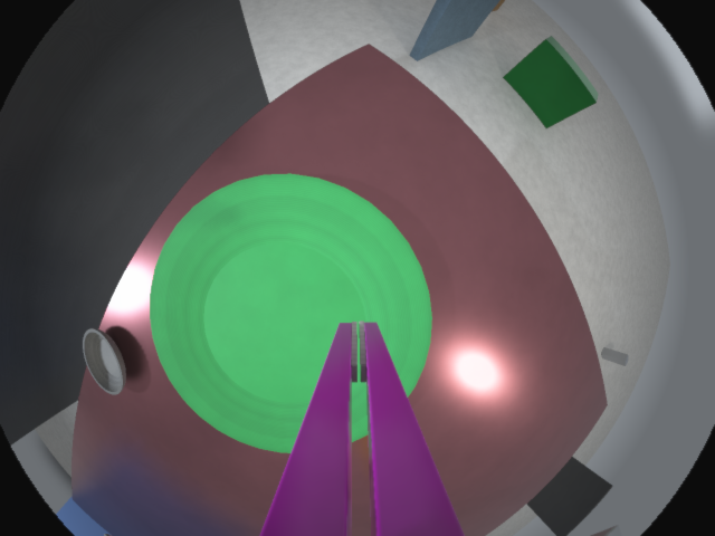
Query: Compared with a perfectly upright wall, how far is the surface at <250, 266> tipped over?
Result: 90 deg
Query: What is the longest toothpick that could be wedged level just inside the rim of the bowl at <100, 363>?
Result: 74 mm
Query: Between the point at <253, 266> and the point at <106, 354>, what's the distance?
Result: 240 mm
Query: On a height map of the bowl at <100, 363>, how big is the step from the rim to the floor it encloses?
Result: 18 mm
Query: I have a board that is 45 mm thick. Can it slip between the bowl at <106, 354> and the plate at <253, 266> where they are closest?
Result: yes
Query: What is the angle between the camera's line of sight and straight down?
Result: 8 deg
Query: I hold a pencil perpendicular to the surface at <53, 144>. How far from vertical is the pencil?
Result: 90 deg
